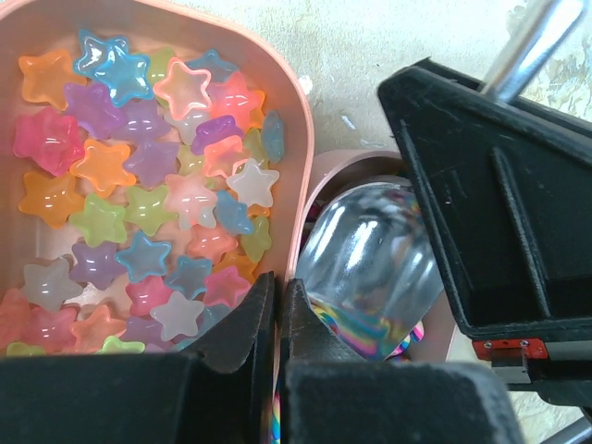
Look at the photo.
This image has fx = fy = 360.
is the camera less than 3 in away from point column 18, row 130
No
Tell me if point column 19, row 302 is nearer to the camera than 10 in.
Yes
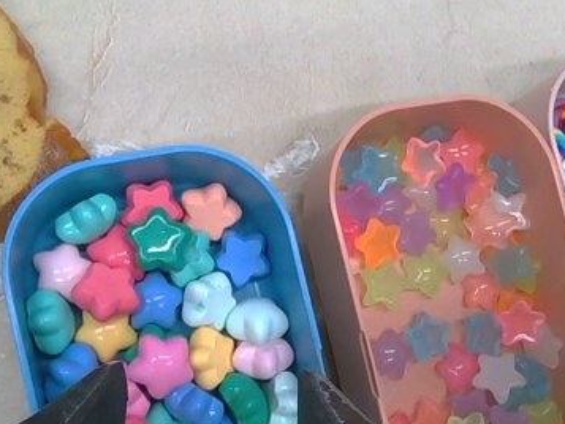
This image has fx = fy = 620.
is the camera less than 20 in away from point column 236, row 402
Yes
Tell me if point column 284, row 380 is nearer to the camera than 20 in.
Yes
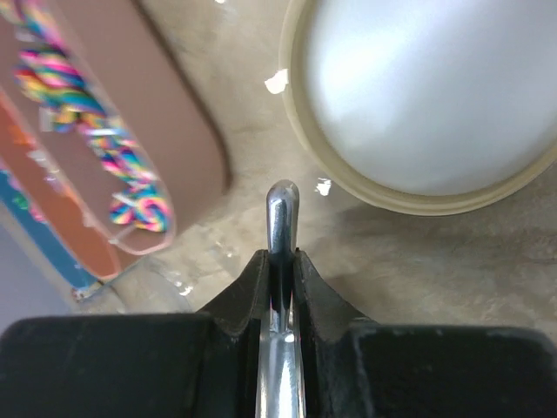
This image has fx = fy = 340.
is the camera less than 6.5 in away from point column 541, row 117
Yes
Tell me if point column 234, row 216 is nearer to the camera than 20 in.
Yes
